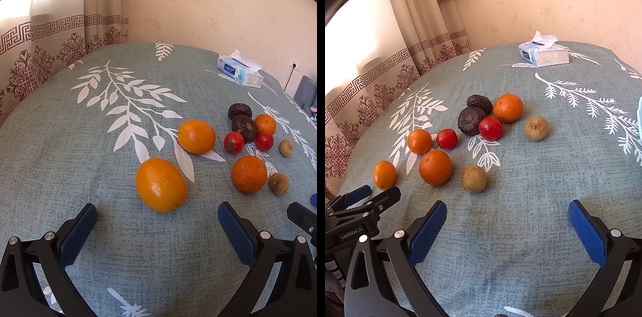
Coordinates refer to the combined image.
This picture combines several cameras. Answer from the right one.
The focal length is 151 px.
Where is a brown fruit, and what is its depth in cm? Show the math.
Location: (474, 178)
Edge pixels: (474, 164), (474, 192)
Span in the image = 192 - 164 = 28 px
Real span ≈ 2.6 cm
Depth = focal length × real span / span in the image = 151 × 2.6 / 28 = 14.0 cm
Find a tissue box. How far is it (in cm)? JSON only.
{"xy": [543, 54], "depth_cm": 27.6}
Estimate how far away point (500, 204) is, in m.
0.13
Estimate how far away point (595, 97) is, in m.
0.20
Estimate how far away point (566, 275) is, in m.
0.08
